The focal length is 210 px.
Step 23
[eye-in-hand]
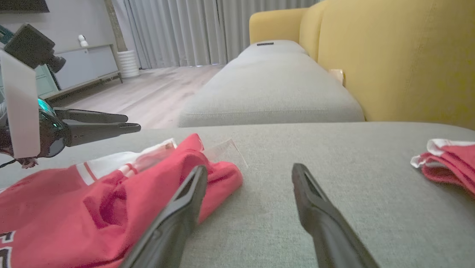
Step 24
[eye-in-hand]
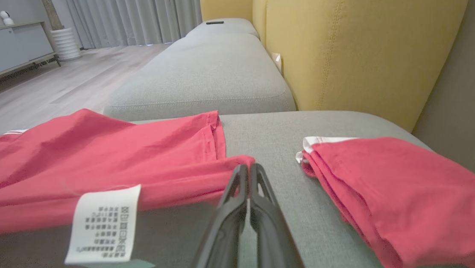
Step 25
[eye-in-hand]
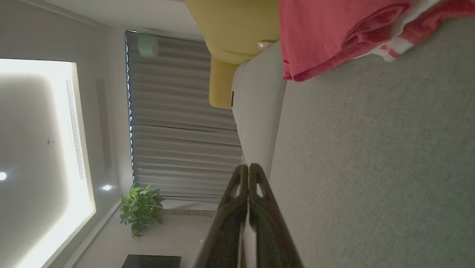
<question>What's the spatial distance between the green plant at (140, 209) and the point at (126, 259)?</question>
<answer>about 82.5 cm</answer>
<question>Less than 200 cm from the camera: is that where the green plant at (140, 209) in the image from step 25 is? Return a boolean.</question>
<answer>false</answer>
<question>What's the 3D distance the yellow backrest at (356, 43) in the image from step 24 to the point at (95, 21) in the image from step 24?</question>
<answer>about 414.2 cm</answer>
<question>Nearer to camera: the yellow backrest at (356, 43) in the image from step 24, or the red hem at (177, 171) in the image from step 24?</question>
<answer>the red hem</answer>
